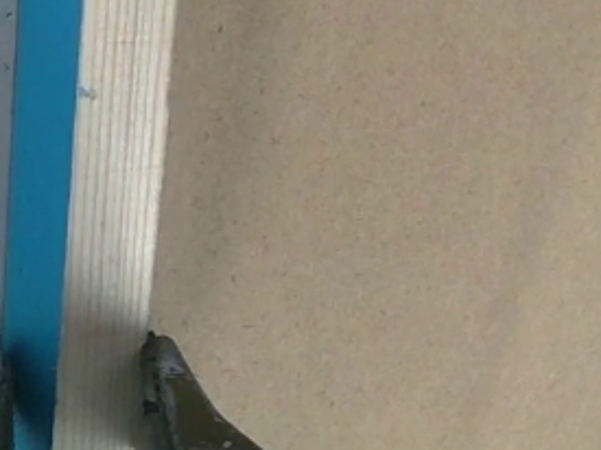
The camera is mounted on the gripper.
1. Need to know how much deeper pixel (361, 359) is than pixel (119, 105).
5.6 centimetres
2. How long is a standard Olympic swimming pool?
50 metres
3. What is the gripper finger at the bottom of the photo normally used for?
It is used for gripping and holding things.
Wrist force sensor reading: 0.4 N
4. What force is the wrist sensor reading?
The wrist sensor is reading 0.4 N.
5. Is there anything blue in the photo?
Yes, at the left side.
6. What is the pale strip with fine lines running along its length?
It is a strip of wood.
